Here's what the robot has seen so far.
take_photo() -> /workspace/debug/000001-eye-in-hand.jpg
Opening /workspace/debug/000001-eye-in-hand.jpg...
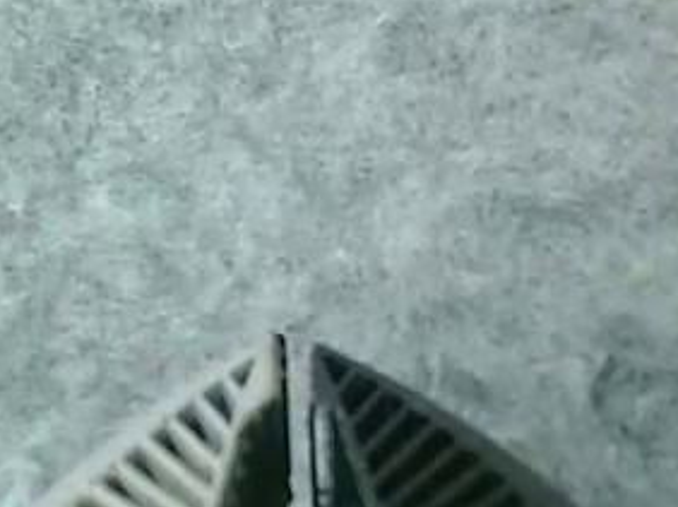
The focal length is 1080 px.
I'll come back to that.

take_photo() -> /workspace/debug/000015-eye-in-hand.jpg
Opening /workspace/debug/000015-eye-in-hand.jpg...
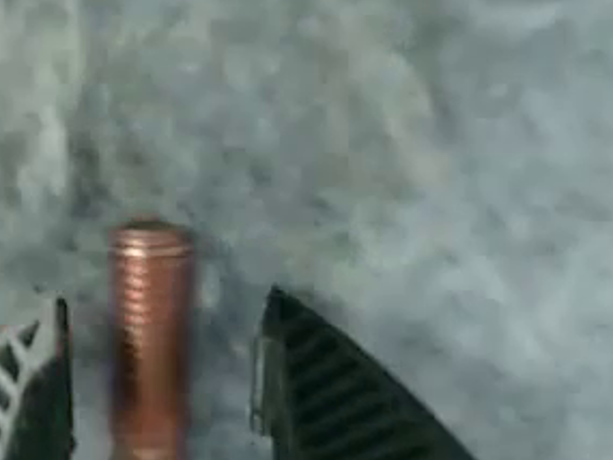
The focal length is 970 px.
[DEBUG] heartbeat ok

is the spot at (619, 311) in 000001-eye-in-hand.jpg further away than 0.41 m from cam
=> no
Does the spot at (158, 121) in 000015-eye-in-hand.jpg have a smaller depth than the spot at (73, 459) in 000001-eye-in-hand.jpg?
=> yes
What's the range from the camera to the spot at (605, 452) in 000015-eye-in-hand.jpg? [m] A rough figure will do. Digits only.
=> 0.13
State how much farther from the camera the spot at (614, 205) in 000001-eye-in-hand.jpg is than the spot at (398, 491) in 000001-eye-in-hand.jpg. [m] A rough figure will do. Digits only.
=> 0.09
